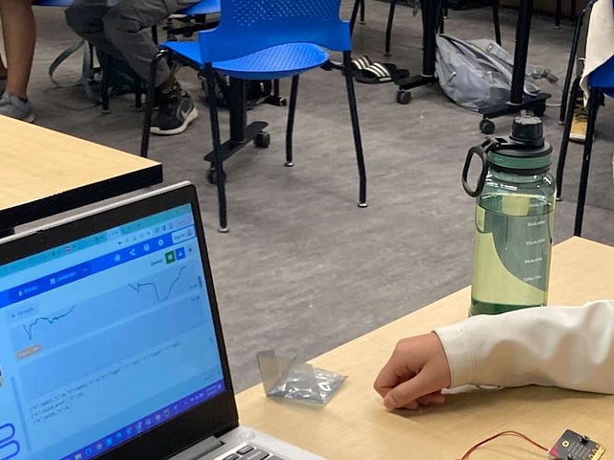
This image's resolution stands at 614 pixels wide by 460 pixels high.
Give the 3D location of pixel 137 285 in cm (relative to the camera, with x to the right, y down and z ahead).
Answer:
(-13, 4, 99)

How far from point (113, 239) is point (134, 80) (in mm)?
3742

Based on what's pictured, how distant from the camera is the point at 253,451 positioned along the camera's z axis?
105 cm

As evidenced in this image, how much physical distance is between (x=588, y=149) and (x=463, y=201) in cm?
51

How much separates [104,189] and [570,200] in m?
2.23

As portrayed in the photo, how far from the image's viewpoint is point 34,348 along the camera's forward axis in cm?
93

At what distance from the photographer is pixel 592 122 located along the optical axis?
318cm

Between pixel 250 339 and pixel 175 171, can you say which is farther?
pixel 175 171

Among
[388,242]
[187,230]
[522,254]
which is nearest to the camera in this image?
[187,230]

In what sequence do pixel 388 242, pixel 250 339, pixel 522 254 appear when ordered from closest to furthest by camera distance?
pixel 522 254, pixel 250 339, pixel 388 242

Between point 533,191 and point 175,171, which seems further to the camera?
point 175,171

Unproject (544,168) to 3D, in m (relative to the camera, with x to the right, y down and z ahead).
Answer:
(0.28, -0.07, 1.39)

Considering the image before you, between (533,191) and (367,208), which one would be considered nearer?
(533,191)

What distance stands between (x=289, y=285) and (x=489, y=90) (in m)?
1.96

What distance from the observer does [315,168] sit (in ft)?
12.8

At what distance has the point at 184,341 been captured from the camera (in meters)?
1.03

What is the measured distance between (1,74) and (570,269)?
353 cm

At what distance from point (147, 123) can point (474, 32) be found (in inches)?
117

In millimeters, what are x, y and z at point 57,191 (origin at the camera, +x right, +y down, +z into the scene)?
(-323, -51, 1638)

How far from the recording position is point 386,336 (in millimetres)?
1303

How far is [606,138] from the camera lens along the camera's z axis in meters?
4.30

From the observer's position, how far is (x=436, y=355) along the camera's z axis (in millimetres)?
1148

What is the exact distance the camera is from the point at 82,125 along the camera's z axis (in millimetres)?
4387
